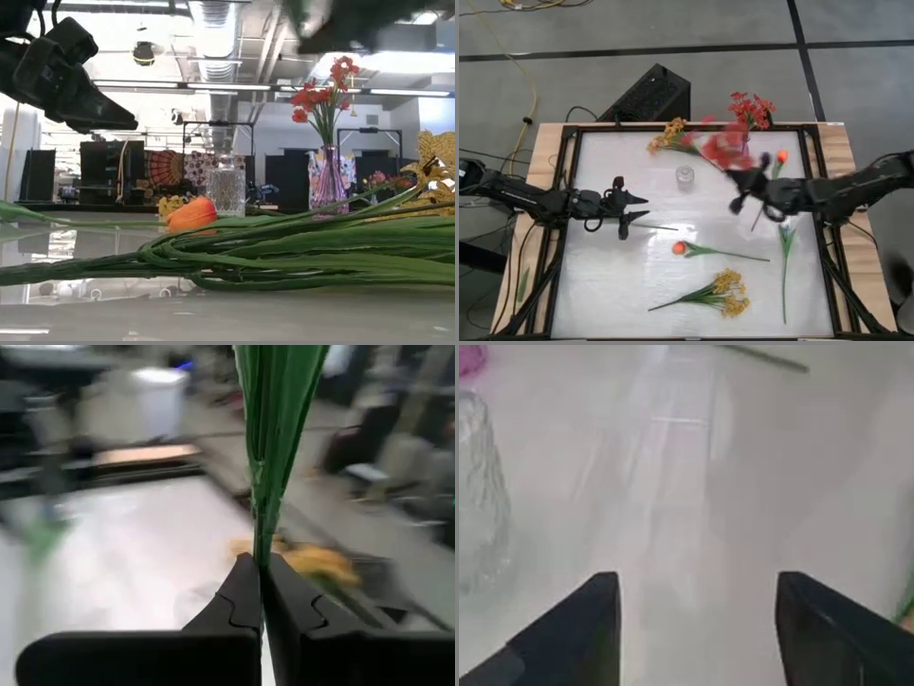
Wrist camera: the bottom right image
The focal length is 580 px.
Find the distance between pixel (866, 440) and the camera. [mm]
About 375 millimeters from the camera.
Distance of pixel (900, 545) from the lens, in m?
Depth: 0.303 meters.
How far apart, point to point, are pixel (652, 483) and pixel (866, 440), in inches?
Around 5.6 inches.
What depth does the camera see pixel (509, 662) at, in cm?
Approximately 7.0 centimeters.
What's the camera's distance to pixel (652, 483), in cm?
Around 33.7 centimeters.
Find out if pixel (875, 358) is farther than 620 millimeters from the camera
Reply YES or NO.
NO
